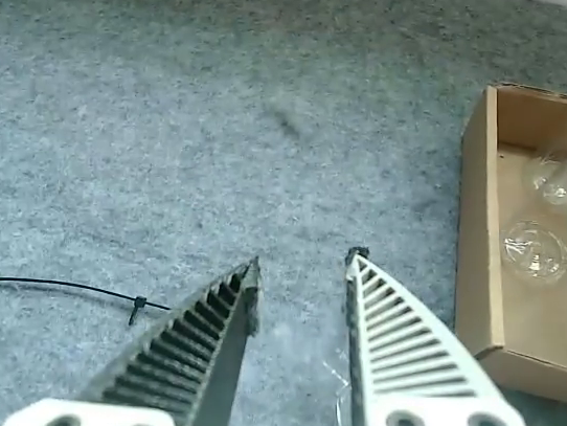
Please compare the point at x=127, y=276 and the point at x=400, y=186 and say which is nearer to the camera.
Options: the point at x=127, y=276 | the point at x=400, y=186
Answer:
the point at x=127, y=276
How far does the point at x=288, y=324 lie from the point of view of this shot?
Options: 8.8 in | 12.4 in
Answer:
8.8 in
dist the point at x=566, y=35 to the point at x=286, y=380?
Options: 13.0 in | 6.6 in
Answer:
13.0 in
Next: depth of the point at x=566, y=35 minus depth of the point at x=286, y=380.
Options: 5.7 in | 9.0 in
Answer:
5.7 in
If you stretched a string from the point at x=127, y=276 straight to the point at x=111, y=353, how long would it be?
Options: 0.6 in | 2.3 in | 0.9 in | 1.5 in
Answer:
1.5 in
